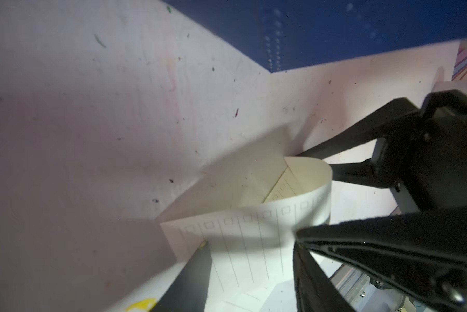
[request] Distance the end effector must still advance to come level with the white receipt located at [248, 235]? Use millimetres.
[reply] Around 10 millimetres to go.
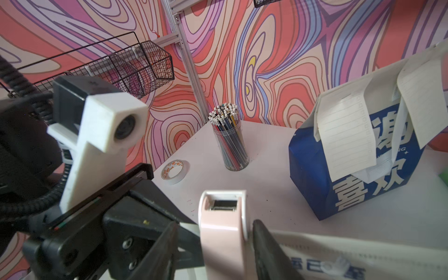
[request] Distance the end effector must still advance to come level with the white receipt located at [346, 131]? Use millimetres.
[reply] Around 152 millimetres to go.
